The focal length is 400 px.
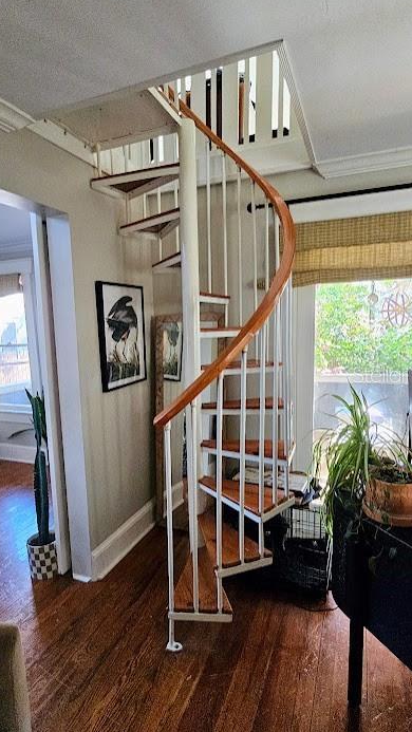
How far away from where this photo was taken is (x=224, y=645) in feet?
6.16

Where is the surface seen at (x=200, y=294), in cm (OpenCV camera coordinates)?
(-4, -39, 221)

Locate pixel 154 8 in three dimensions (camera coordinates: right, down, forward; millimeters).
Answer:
(-151, -1032, 1173)

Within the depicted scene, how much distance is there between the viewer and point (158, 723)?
1.49 meters

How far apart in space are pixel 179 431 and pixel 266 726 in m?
2.01

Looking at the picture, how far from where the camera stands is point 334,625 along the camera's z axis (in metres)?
2.02

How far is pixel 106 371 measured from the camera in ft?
8.12

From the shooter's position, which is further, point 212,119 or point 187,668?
point 212,119

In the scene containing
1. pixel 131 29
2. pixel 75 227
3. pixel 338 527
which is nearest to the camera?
pixel 131 29

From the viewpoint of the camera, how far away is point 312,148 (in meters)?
2.25

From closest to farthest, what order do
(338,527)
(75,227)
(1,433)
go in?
(338,527), (75,227), (1,433)

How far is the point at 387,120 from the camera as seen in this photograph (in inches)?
79.0

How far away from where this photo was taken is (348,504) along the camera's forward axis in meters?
1.48

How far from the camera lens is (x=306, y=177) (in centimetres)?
261

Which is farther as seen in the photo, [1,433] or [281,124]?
[1,433]

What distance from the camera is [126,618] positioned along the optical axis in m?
2.05

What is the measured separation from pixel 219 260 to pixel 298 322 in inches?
28.3

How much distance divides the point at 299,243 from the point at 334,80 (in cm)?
98

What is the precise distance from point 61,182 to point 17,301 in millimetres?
2721

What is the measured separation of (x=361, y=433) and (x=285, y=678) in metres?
1.13

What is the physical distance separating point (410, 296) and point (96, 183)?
1.98m

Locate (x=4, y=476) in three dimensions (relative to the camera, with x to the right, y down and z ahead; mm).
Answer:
(-2134, 1175, 4106)

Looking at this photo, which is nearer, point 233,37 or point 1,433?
point 233,37
